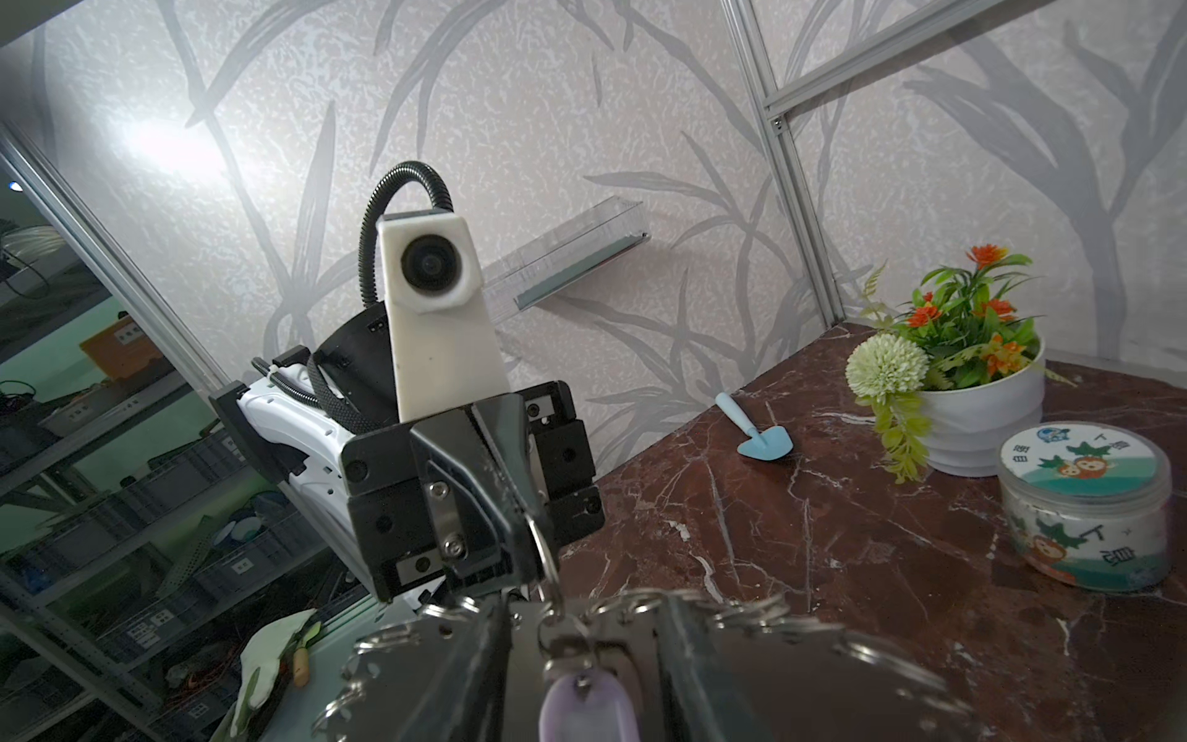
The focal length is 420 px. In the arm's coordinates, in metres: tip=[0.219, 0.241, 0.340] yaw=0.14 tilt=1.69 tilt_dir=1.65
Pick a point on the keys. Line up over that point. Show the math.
Keys: pixel (588, 707)
Going straight down, the gripper lands at: (573, 612)
Offset right in the picture ≈ 0.001 m
Offset up in the picture ≈ -0.017 m
Picture right, in the arm's axes = (cos(yaw), sin(yaw)) = (cos(0.14), sin(0.14)) = (0.990, 0.140)
Picture up, in the arm's axes = (-sin(yaw), cos(yaw)) = (-0.140, 0.990)
Move = offset right × picture right + offset up × picture up = 0.001 × (0.990, 0.140) + (-0.017) × (-0.140, 0.990) = (0.003, -0.017) m
Target = tip + move = (0.219, 0.241) + (0.003, -0.017) = (0.222, 0.224) m
Length of the move = √(0.003² + (-0.017)²) = 0.017 m
Lined up already (within 0.02 m)? 0.017 < 0.02, so yes
